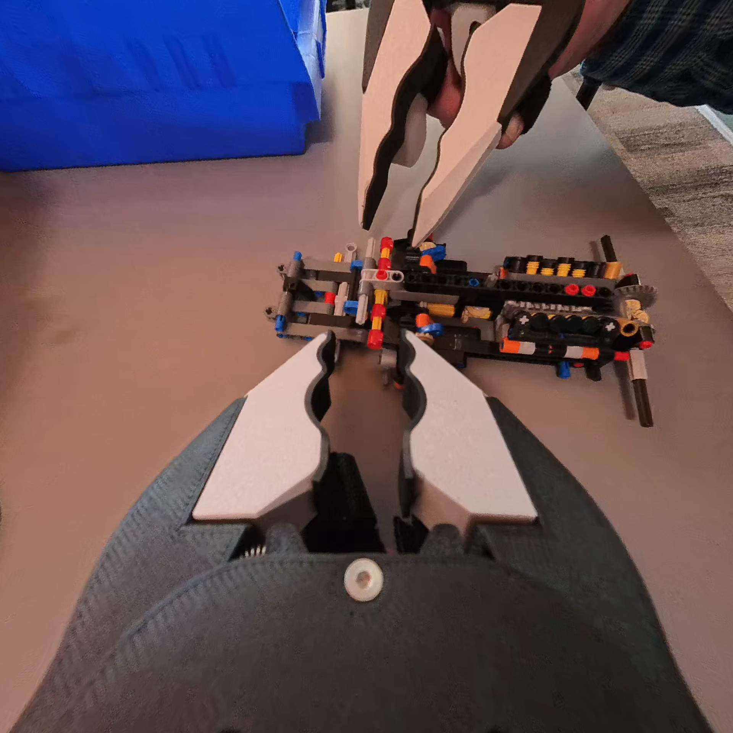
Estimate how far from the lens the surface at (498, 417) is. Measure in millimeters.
86 millimeters.
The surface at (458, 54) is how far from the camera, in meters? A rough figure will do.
0.16 meters.
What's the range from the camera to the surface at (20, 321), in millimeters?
202 millimeters.
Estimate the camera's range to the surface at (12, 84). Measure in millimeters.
203 millimeters.
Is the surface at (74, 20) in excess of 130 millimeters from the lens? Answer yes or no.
Yes.
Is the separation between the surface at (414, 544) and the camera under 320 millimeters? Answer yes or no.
Yes.
